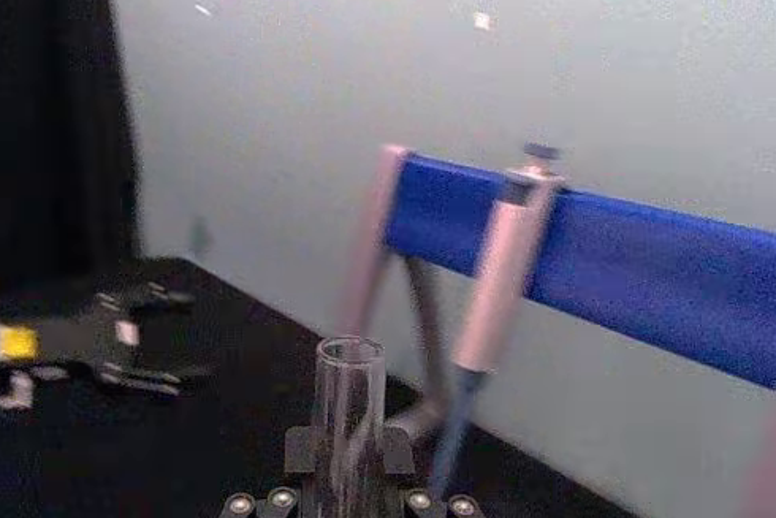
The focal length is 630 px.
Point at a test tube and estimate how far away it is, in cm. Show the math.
Location: (347, 418)
Edge pixels: (316, 453), (381, 455)
Size in pixels = √((381 - 316)² + (455 - 453)²) = 65 px
True size ≈ 1.5 cm
Distance from the camera = focal length · true size / size in pixels = 630 · 1.5 / 65 = 14.5 cm
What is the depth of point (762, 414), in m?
0.403
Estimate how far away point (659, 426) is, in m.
0.457
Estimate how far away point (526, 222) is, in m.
0.347
